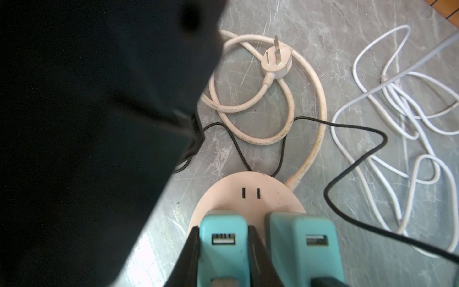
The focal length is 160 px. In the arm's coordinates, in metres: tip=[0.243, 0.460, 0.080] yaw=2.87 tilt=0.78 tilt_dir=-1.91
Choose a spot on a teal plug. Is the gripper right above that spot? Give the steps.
Teal plug: at (223, 253)
Spot straight below the gripper: (222, 230)
Gap right in the image ≈ 0.000 m
Gap up in the image ≈ -0.006 m
Image right, in the arm's axes = (cos(yaw), sin(yaw)) = (cos(2.87), sin(2.87)) = (-0.963, 0.268)
Image up, in the arm's axes = (-sin(yaw), cos(yaw)) = (-0.268, -0.963)
Move = gap right × image right + gap up × image up = 0.000 × (-0.963, 0.268) + (-0.006) × (-0.268, -0.963) = (0.002, 0.006) m
Goal = tip + move = (0.243, 0.460) + (0.002, 0.006) = (0.245, 0.466) m
Distance to move = √(0.002² + 0.006²) = 0.006 m
Lined up (within 0.02 m)? 0.006 < 0.02, so yes
